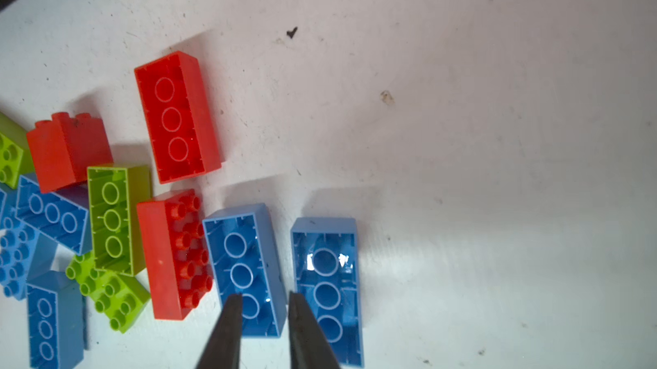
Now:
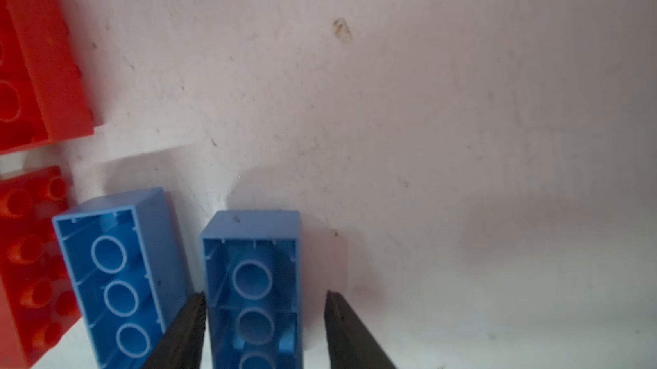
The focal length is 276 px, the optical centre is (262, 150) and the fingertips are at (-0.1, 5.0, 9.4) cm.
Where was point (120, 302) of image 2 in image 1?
[240, 278]
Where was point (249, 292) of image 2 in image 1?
[322, 271]
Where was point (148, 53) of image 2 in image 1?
[256, 115]
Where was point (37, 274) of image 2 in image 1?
[188, 258]
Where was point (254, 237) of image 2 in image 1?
[326, 232]
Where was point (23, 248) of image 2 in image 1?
[183, 239]
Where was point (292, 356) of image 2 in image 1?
[353, 322]
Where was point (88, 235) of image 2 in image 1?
[221, 232]
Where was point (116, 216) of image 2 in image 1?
[241, 219]
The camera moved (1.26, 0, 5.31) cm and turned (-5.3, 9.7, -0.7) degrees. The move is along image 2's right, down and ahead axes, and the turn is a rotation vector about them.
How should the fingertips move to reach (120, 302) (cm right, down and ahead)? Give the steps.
Match in image 1: (240, 278)
Lens distortion: small
Without the rotation = (240, 278) rotated by (5.3, -9.7, 0.7) degrees = (192, 251)
Parallax in x = 192 - 120 = 72 px
Pixels from centre = 192 - 262 = -70 px
Depth = (focal length · move right - pixels from centre · move ahead) / parallax = (276 · 1.26 - (-70) · 5.31) / 72 = (347.76 - (-371.7)) / 72 = 719.46 / 72 = 10.0 cm
Right of the camera ≈ -5.1 cm
Down from the camera ≈ 5.2 cm
From the fingertips = (right, down, depth) - fingertips = (-5.1, 5.2, 10.0) - (-0.1, 5.0, 9.4) = (-5.0, 0.2, 0.6) cm
Would the fingertips close on that exact spot? no
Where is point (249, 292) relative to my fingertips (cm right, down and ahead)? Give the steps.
Match in image 1: (322, 271)
Lens distortion: small
Without the rotation = (322, 271) rotated by (5.3, -9.7, 0.7) degrees = (272, 240)
Parallax in y = 240 - 292 = -52 px
Pixels from centre = 240 - 150 = 90 px
Depth = (focal length · move down - pixels from centre · move ahead) / parallax = (276 · 0 - 90 · 5.31) / (-52) = (0 - 477.9) / (-52) = -477.9 / (-52) = 9.2 cm
Right of the camera ≈ -0.4 cm
Down from the camera ≈ 4.4 cm
From the fingertips = (right, down, depth) - fingertips = (-0.4, 4.4, 9.2) - (-0.1, 5.0, 9.4) = (-0.3, -0.6, -0.2) cm
Would the fingertips close on that exact spot? yes
